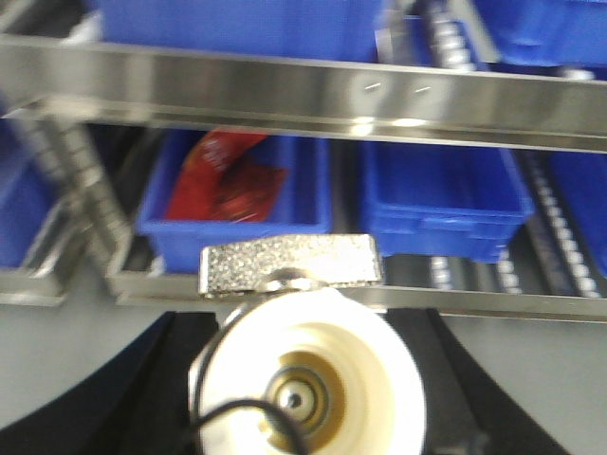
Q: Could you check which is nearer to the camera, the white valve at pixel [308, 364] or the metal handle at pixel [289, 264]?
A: the white valve
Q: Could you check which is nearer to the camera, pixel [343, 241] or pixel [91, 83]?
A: pixel [343, 241]
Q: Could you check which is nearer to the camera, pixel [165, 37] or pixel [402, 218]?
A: pixel [165, 37]
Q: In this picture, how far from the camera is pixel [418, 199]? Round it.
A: 1.07m
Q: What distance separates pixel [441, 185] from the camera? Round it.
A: 1.08m
